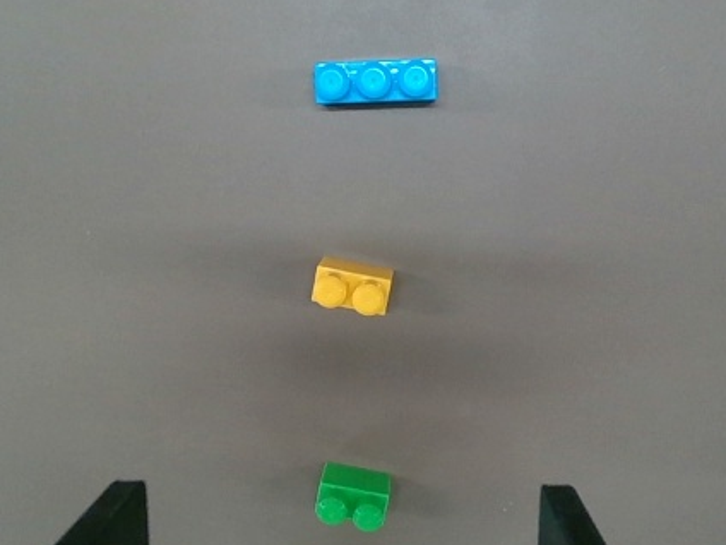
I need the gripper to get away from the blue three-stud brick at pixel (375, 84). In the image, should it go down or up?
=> down
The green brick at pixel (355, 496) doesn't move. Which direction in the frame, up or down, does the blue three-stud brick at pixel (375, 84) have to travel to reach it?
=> down
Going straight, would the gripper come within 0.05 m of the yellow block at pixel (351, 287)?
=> yes
